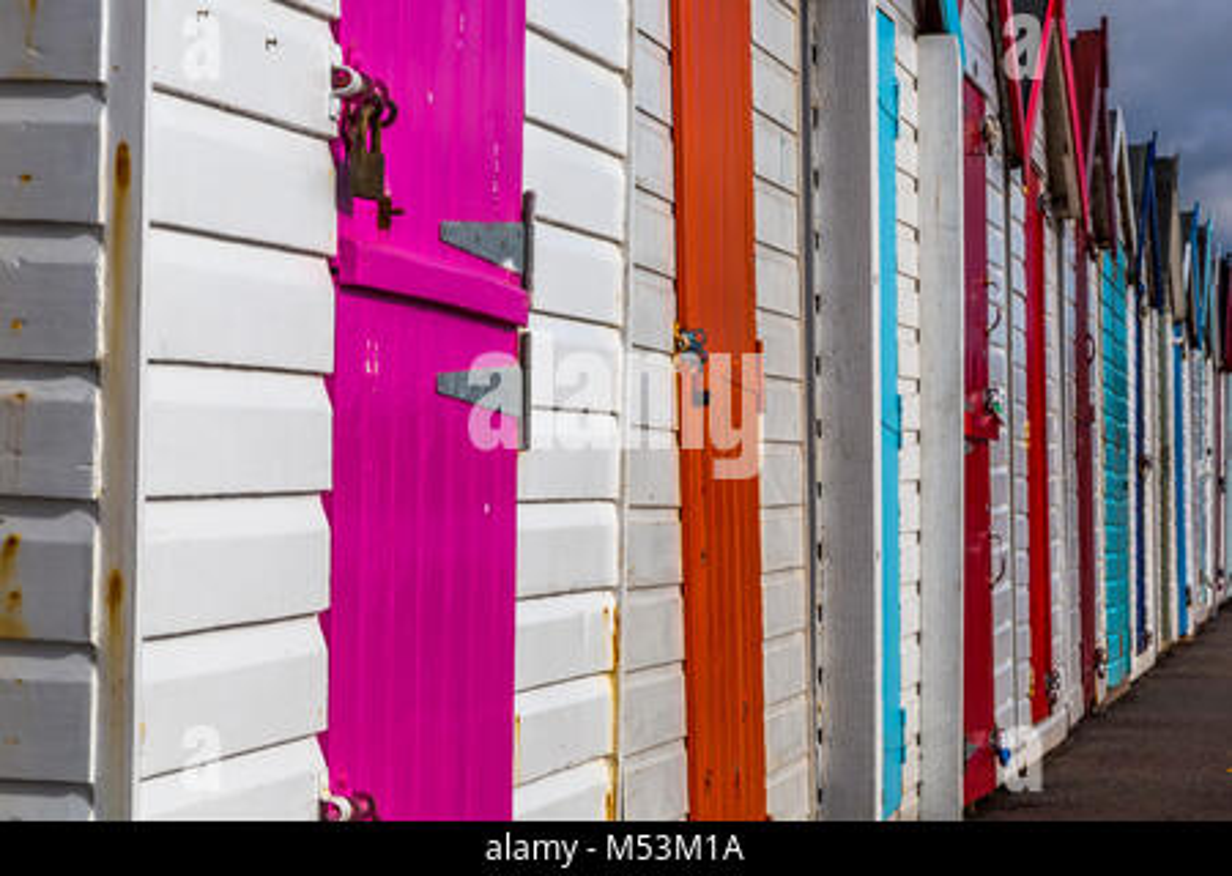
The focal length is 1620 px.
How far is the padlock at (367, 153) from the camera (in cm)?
307.8
